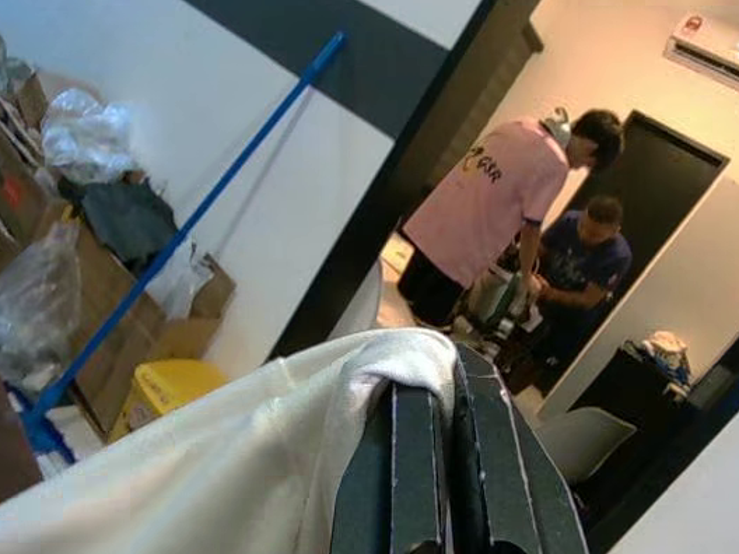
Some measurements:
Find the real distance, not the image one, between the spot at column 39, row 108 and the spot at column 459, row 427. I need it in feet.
4.9 ft
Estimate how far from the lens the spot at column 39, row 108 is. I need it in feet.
4.3 ft
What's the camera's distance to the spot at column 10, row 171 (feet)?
4.4 ft
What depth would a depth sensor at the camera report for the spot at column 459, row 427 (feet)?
0.3 ft
